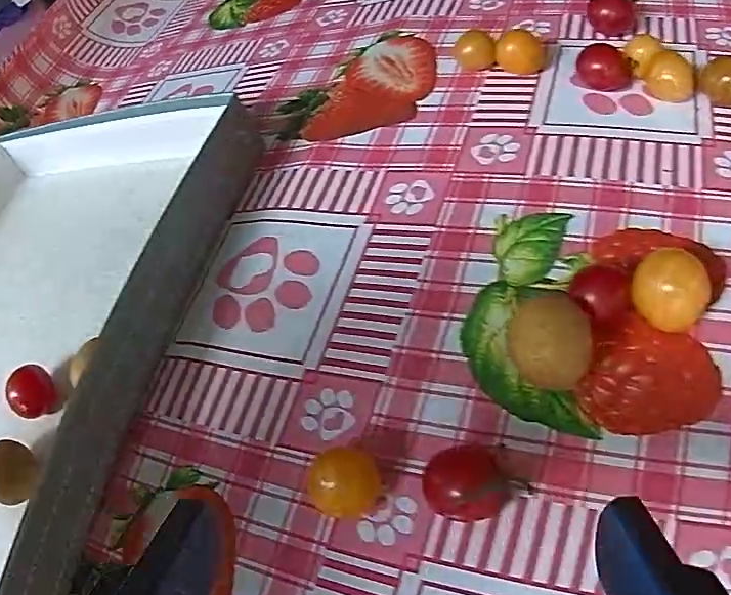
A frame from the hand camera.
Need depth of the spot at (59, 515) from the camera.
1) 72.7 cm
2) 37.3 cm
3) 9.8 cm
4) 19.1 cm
4
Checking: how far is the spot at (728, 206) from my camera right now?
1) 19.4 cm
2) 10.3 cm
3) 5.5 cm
1
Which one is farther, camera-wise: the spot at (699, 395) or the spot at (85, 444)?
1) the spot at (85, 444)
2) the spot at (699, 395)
1
